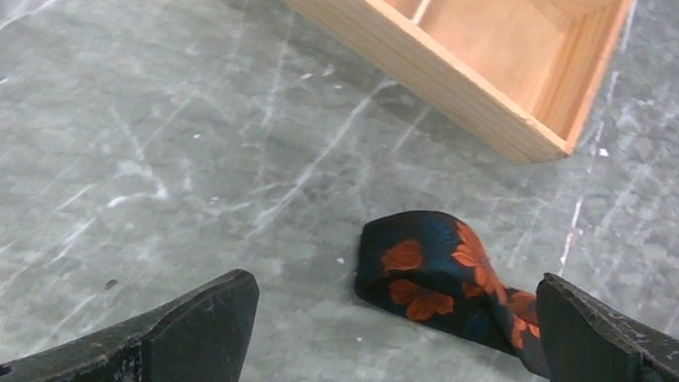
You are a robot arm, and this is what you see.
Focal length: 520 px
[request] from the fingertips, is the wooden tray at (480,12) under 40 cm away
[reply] yes
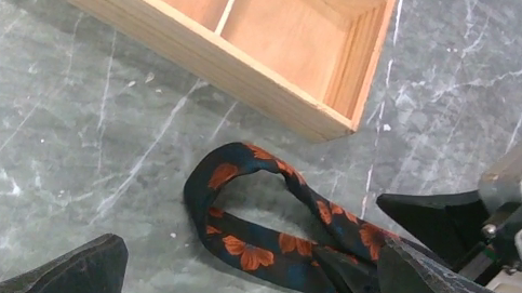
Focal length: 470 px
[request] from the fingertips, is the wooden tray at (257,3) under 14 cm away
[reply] no
